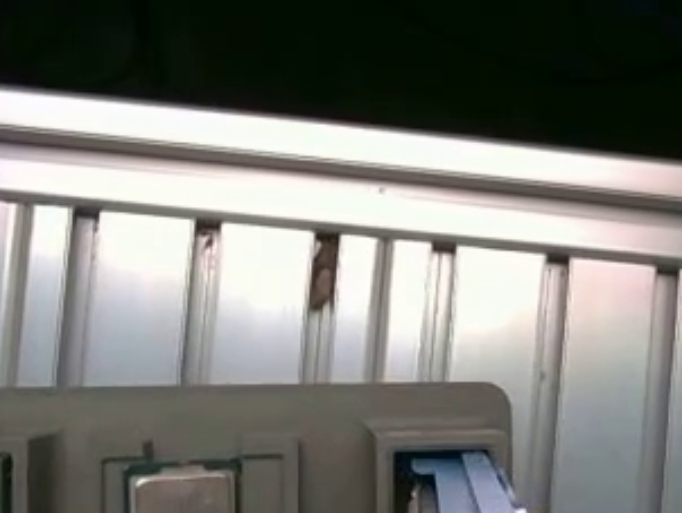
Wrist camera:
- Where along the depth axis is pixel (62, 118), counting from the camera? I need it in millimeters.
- 310 mm.
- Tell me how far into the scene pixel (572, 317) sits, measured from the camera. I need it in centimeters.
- 30.3 cm.
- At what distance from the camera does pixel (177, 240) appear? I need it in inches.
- 12.1 in.
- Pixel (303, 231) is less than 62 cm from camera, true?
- Yes.
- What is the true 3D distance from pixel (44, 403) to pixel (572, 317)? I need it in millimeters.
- 176 mm.
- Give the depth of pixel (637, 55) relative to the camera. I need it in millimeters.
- 1161 mm.
